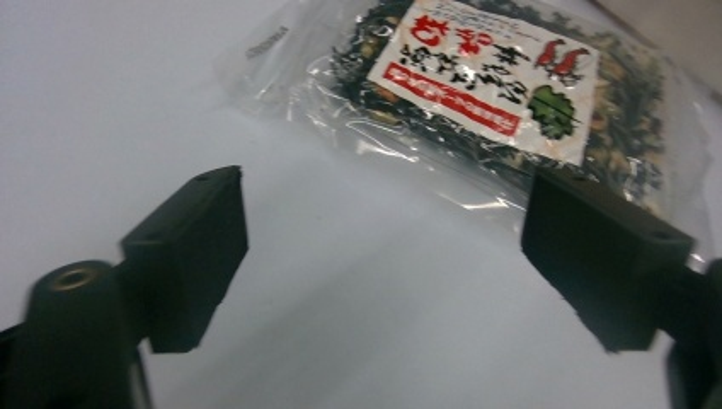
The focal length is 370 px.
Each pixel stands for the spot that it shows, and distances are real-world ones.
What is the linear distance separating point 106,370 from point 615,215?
91 millimetres

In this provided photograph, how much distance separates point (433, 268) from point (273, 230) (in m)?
0.08

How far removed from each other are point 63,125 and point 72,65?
0.04 meters

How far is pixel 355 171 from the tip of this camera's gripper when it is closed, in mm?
85

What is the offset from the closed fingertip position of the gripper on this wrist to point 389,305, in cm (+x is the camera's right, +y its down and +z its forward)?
(0.8, 5.0, 5.9)

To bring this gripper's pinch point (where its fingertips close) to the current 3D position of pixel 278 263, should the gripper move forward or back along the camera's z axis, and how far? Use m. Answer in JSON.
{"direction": "forward", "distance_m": 0.060}

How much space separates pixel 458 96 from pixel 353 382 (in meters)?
0.15

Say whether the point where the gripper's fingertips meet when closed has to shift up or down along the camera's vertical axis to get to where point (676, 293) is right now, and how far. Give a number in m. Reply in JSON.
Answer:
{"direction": "down", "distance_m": 0.021}

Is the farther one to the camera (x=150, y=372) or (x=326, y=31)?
(x=326, y=31)

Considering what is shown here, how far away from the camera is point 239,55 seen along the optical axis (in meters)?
0.21

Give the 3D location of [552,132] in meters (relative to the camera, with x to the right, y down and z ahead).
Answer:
(0.102, -0.039, 0.197)

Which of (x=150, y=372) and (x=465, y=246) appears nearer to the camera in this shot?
(x=150, y=372)

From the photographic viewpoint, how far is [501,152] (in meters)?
0.19

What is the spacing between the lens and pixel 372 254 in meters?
0.18

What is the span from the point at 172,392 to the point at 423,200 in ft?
0.45

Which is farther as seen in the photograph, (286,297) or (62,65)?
(62,65)

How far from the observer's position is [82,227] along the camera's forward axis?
0.16 m

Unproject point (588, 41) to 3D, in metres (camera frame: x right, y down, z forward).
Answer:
(0.149, -0.107, 0.239)

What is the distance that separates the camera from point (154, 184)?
0.17 m

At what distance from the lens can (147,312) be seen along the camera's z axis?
68 millimetres

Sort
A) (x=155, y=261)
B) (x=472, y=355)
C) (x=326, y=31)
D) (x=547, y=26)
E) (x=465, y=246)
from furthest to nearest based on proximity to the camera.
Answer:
1. (x=547, y=26)
2. (x=326, y=31)
3. (x=465, y=246)
4. (x=472, y=355)
5. (x=155, y=261)

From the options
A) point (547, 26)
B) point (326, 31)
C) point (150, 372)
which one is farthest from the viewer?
point (547, 26)

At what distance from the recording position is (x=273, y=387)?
14.6 cm

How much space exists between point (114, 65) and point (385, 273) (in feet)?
0.60

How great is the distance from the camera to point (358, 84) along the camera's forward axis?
199mm

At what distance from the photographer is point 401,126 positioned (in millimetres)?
193

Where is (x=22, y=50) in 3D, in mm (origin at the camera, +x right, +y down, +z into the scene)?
(-180, -83, 196)
